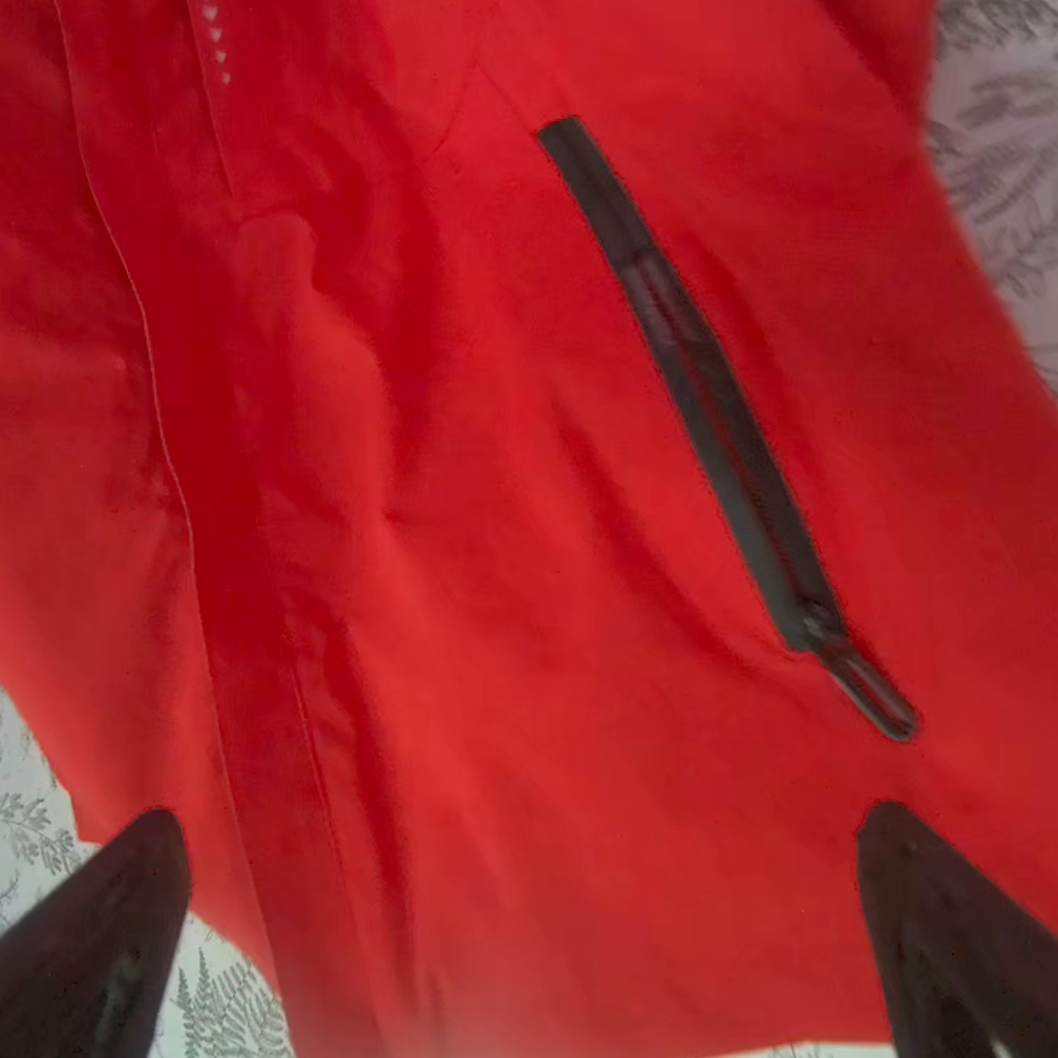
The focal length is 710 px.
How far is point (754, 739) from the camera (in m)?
0.190
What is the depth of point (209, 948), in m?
0.325
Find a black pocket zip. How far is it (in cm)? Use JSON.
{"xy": [722, 427], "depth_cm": 18.5}
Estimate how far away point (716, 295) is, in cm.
19.2
